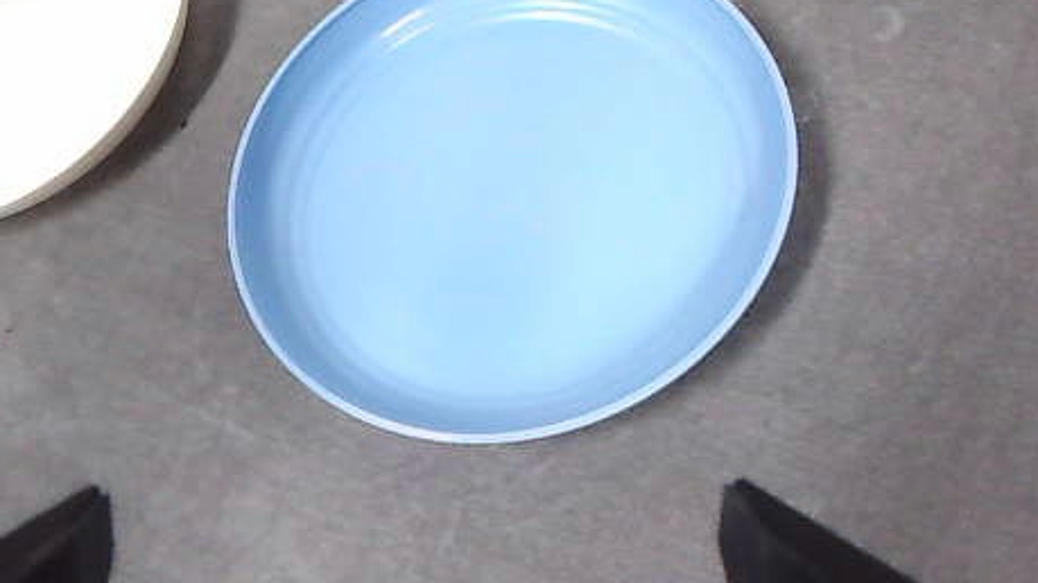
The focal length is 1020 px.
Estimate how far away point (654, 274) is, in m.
0.34
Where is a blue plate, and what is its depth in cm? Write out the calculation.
Location: (512, 197)
Edge pixels: (254, 317), (772, 59)
Span in pixels = √((772 − 254)² + (317 − 59)²) = 579 px
True span ≈ 19.6 cm
Distance from the camera = focal length × true span / span in pixels = 1020 × 19.6 / 579 = 34.5 cm
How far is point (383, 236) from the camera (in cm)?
37.7
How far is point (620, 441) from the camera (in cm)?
33.2
